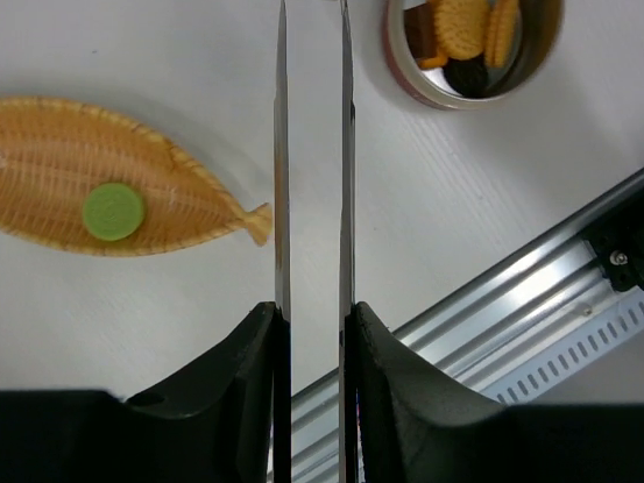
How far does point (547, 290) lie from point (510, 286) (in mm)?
35

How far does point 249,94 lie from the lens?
348 mm

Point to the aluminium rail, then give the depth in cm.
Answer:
[537,277], 40.4 cm

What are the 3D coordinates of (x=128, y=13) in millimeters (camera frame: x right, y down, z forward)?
(-140, -166, 328)

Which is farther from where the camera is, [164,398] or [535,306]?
[535,306]

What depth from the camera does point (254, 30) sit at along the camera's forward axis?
1.112 feet

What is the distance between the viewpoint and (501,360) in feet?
1.368

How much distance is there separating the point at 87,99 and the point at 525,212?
0.362 metres

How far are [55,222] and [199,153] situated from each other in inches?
4.78

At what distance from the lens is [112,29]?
12.96 inches

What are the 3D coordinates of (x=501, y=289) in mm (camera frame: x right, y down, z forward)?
(158, 42, 404)

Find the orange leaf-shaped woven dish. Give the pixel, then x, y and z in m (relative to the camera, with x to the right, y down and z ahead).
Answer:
(13, 172), at (-0.234, -0.052, 0.336)

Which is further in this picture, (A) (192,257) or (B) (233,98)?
(A) (192,257)

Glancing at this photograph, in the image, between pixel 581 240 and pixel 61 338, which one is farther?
pixel 581 240

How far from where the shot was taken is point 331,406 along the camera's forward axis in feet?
1.352

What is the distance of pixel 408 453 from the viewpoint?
50 millimetres

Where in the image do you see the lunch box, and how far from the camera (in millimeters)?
[539,38], 326 millimeters

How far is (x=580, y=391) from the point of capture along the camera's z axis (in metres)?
0.433

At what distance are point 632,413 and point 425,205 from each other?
355 mm

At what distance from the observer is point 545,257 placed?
40.1 centimetres
